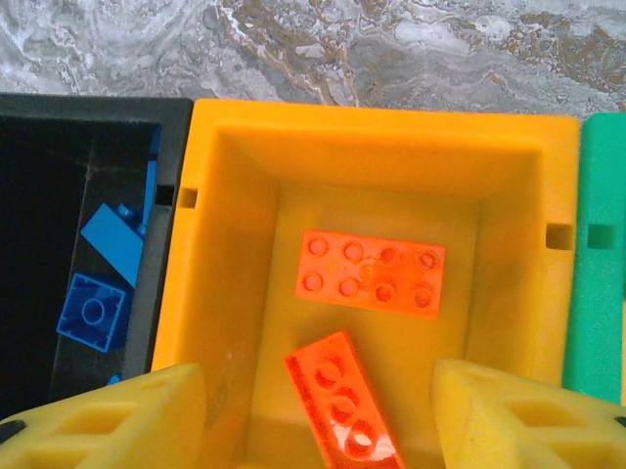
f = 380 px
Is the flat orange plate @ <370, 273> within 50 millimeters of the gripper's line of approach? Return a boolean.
true
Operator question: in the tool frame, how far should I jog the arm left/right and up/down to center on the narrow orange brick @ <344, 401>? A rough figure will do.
The alignment correction needed for the narrow orange brick @ <344, 401> in the tool frame is 1 centimeter to the right and 6 centimeters down.
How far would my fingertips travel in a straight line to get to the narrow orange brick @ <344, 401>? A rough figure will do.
The straight-line distance between the gripper tips and the narrow orange brick @ <344, 401> is 8 centimeters.
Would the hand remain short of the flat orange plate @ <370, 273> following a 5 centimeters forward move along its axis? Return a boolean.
true
